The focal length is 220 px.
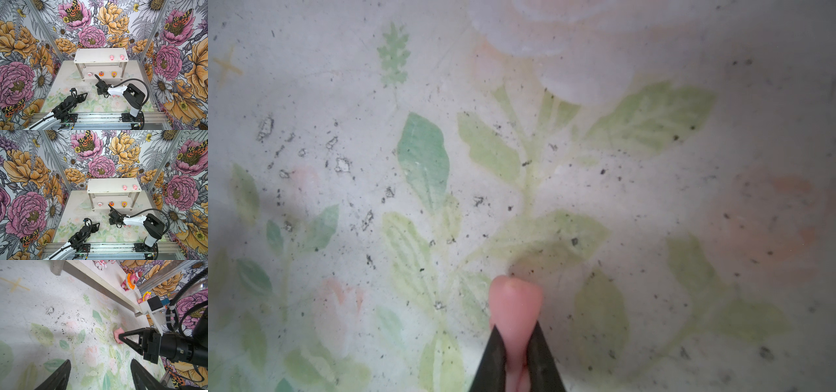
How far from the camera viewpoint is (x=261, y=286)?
5.86 inches

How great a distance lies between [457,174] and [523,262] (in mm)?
57

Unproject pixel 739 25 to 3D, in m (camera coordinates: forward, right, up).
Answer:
(0.093, 0.094, 0.072)

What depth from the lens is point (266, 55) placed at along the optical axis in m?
0.150

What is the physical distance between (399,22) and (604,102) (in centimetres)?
12.5

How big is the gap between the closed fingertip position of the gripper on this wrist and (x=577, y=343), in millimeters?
34

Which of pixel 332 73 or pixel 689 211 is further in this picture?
pixel 332 73

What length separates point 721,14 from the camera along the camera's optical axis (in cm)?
9.5

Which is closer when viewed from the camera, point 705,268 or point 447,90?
point 705,268

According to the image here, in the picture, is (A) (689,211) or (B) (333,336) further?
(B) (333,336)

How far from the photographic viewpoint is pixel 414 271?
0.124m

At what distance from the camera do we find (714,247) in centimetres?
9.4

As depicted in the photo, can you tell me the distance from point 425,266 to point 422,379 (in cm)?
5.9

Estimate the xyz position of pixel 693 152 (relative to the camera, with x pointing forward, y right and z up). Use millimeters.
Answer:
(96, 78, 22)

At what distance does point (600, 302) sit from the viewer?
103 millimetres

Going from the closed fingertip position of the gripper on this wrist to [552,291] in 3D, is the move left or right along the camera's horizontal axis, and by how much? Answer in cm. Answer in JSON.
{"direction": "right", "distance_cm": 1.9}

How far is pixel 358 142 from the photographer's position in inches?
5.24

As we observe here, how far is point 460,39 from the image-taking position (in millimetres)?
120

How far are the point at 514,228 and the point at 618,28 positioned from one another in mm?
102

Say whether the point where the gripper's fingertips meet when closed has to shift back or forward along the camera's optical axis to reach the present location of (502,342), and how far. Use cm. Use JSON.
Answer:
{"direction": "back", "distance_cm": 1.7}

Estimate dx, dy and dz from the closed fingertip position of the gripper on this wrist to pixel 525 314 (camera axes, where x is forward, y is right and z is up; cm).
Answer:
(-0.9, 0.5, 1.2)

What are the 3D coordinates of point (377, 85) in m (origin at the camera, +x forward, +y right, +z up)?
(0.131, -0.082, 0.068)

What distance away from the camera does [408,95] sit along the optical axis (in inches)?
4.98

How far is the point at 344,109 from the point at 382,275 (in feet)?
0.321
